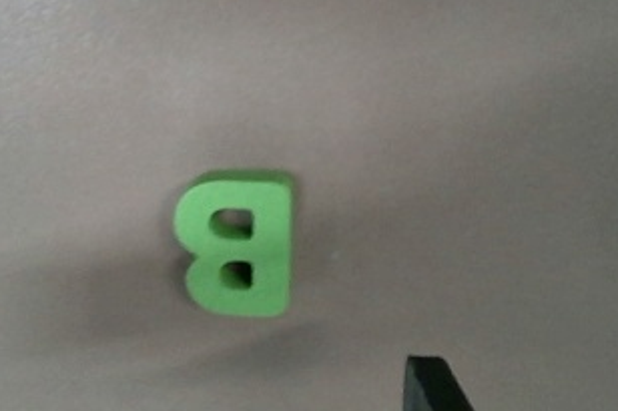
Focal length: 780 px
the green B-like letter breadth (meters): 0.024
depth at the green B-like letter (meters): 0.174
